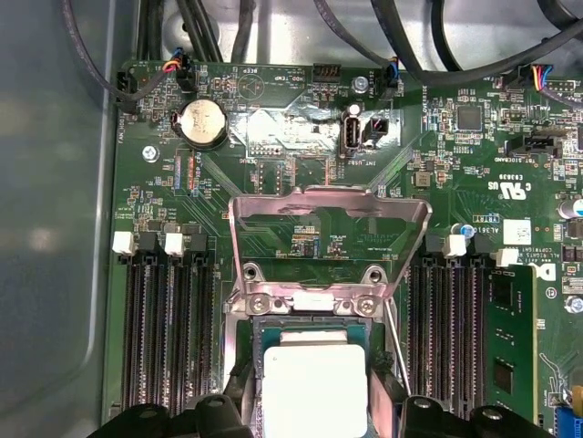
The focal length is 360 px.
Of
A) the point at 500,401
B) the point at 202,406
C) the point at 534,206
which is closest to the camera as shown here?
the point at 202,406

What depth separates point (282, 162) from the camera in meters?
0.165

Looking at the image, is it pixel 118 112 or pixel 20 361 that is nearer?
pixel 20 361

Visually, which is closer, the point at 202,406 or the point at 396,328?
the point at 202,406

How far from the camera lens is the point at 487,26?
185mm

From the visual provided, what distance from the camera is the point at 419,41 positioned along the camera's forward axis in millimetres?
184

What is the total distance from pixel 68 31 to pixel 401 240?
156mm

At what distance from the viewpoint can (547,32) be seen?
0.610ft

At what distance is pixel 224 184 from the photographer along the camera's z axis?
0.164 metres

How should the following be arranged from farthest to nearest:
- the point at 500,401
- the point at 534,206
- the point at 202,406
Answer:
the point at 534,206, the point at 500,401, the point at 202,406

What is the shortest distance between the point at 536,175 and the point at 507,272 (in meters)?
0.055

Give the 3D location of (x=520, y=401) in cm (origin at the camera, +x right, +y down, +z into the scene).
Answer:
(8.7, 6.7, 13.5)

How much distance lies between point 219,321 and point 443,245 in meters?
0.101

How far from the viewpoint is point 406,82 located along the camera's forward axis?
169 mm

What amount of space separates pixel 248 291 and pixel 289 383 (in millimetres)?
42

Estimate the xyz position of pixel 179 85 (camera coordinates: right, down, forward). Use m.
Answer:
(-0.049, -0.062, 0.160)

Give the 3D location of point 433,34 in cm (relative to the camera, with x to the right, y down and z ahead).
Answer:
(7.1, -9.5, 17.8)

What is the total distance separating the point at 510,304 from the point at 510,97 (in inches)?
3.85

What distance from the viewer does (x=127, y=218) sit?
0.529 ft

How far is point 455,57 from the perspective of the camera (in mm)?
183

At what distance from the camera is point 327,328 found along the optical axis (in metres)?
0.154

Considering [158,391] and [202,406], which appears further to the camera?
[158,391]

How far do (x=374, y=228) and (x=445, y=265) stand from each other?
0.035 m
